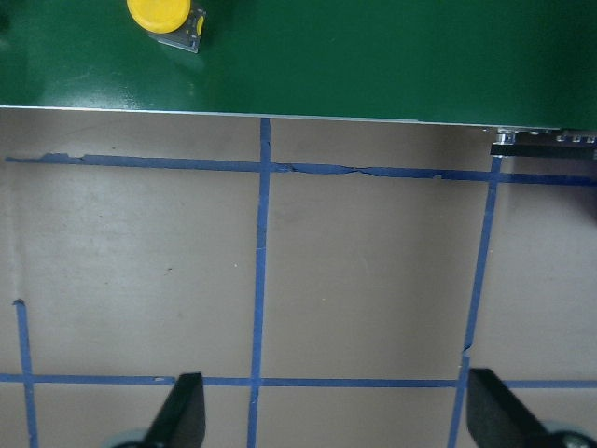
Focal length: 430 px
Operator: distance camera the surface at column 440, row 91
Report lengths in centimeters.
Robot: 35.3 centimeters
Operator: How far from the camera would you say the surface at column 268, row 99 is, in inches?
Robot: 13.6 inches
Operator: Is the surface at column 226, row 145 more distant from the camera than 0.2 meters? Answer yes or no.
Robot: Yes
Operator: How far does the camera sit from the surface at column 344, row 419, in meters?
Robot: 0.503 meters
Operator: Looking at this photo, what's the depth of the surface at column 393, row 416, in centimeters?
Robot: 50.7 centimeters
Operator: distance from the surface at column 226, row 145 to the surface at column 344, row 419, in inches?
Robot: 13.3 inches
